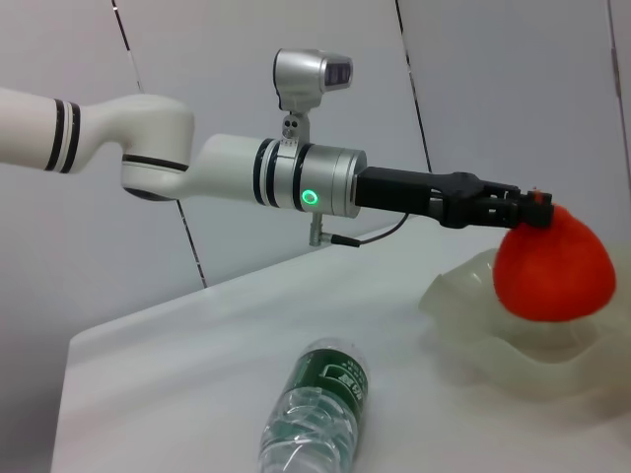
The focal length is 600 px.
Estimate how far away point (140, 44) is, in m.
0.82
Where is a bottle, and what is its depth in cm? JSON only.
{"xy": [312, 429], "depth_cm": 37.9}
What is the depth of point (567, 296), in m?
0.40
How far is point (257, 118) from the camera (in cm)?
89.7
